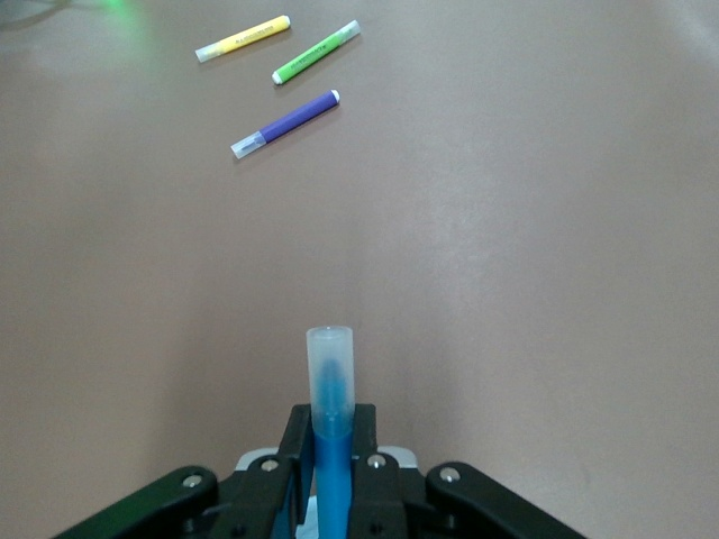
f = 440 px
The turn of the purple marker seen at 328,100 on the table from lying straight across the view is 31 degrees.
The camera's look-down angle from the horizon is 57 degrees.
